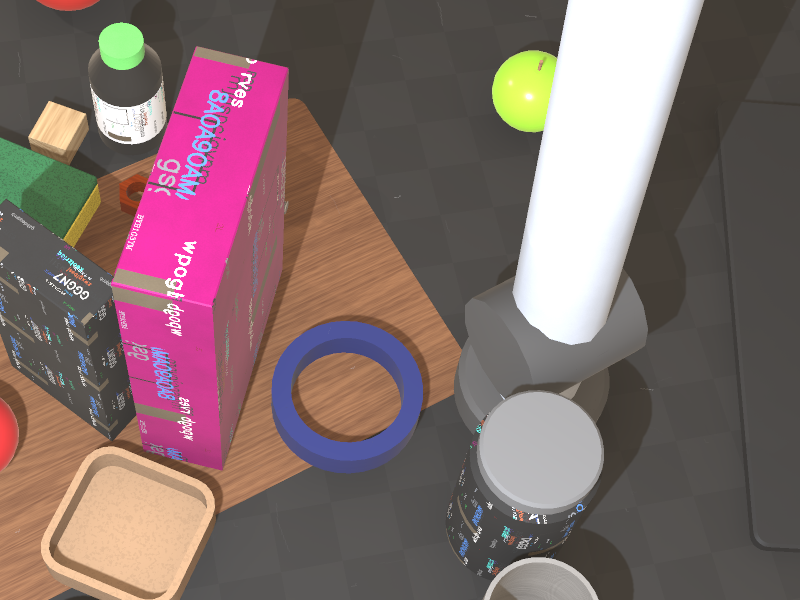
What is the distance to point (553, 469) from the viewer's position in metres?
0.825

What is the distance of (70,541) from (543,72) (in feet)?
1.543

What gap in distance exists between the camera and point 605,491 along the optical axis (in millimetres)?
981

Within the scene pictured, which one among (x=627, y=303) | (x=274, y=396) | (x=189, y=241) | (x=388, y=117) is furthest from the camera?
(x=388, y=117)

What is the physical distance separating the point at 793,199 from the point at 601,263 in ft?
1.128

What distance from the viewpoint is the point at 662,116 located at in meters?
0.703

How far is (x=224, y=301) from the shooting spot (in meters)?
0.785

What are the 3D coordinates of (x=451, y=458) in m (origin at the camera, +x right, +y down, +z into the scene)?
(0.035, 0.107, 0.982)

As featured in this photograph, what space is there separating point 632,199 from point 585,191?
2.9 cm

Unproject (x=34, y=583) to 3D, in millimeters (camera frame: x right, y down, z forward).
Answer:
(-231, 179, 919)

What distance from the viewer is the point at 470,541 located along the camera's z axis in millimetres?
904

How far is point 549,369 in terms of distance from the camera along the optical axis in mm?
872

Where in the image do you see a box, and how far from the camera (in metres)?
[62, 323], 0.830 metres

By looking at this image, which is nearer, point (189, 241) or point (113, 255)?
point (189, 241)

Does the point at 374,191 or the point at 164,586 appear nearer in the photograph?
the point at 164,586

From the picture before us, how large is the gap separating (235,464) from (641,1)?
18.45 inches

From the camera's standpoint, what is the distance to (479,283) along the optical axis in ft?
3.426

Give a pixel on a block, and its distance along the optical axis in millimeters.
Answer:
[59, 132], 1045 millimeters

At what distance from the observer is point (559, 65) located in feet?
2.292
